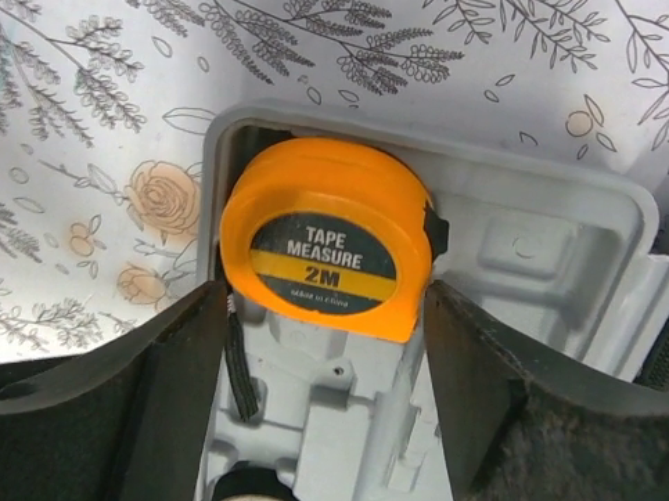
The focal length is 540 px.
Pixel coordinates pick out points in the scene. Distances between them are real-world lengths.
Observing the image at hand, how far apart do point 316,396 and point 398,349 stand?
37mm

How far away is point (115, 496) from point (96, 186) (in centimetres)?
13.3

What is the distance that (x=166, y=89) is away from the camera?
163mm

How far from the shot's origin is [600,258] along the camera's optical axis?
15.1 cm

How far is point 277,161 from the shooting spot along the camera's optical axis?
0.453ft

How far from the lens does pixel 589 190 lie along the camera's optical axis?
0.450 ft

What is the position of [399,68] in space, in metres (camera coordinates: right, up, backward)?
(0.018, 0.051, -0.150)

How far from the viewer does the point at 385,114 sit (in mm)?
157

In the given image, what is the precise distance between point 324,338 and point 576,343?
7.6 centimetres

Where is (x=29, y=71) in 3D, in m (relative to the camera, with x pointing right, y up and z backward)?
(-0.097, 0.057, -0.167)

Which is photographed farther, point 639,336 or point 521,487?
point 639,336

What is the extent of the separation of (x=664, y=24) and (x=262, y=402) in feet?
0.575

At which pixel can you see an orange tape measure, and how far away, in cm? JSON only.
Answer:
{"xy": [328, 238], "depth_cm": 13.9}

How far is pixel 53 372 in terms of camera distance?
8.5 cm

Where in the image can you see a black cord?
(236,371)

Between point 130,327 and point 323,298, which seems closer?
point 323,298

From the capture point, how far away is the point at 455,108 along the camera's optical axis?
0.153 m

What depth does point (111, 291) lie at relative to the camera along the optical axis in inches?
8.05

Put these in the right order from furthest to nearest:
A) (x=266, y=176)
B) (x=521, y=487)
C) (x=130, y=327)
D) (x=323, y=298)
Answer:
(x=130, y=327)
(x=323, y=298)
(x=266, y=176)
(x=521, y=487)
